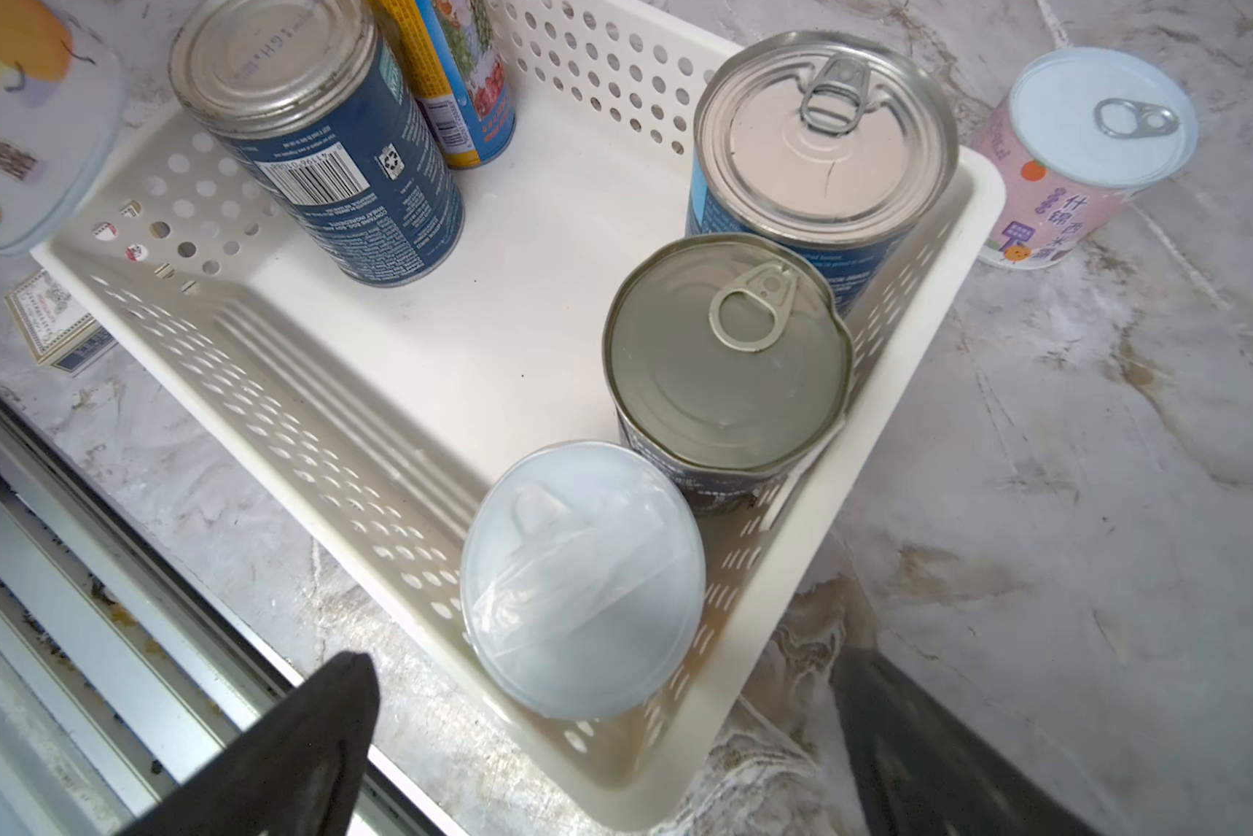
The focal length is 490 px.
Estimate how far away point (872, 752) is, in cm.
8.6
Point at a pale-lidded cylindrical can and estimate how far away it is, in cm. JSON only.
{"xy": [826, 150], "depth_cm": 16.8}
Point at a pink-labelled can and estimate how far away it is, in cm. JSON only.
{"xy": [1089, 132], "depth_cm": 22.0}
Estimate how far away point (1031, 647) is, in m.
0.210
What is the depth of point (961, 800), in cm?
6.6
